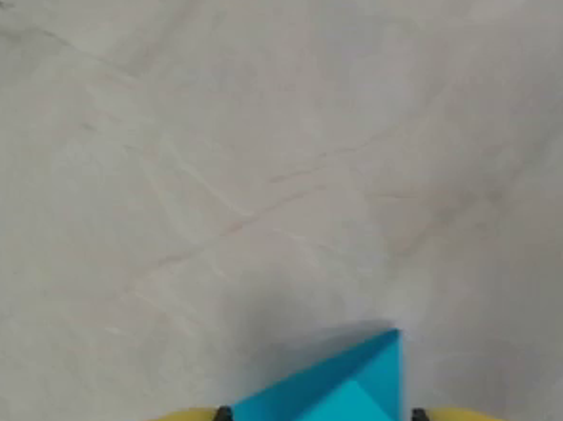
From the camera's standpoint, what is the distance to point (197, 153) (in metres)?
0.18

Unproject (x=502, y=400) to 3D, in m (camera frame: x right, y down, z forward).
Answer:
(0.090, 0.077, 0.304)

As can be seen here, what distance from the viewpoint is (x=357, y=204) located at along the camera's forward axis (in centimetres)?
22.3

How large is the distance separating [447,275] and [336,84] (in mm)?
90

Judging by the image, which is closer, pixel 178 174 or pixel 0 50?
pixel 0 50

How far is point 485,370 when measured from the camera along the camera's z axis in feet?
0.96

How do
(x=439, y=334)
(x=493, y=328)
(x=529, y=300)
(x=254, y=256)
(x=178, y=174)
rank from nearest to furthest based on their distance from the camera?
(x=178, y=174) → (x=254, y=256) → (x=439, y=334) → (x=493, y=328) → (x=529, y=300)

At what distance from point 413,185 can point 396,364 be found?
2.26 inches

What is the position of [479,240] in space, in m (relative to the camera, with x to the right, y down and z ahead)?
(0.075, 0.011, 0.280)

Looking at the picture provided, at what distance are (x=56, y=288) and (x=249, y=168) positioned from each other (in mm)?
58

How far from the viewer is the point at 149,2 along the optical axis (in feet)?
0.54

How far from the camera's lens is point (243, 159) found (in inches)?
7.39

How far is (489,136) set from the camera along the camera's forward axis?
0.28 m

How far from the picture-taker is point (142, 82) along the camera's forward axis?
0.16 meters

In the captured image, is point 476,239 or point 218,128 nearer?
point 218,128

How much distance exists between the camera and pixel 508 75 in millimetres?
285

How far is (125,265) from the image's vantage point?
0.17 meters

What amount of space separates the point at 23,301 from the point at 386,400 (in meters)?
0.13

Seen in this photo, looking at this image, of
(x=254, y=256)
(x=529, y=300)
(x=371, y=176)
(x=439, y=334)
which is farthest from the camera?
(x=529, y=300)

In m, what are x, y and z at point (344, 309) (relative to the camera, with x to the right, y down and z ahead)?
(0.019, 0.029, 0.223)

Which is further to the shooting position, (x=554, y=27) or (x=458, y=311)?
(x=554, y=27)

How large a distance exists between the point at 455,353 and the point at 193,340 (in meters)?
0.13

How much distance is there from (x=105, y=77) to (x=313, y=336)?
97 mm
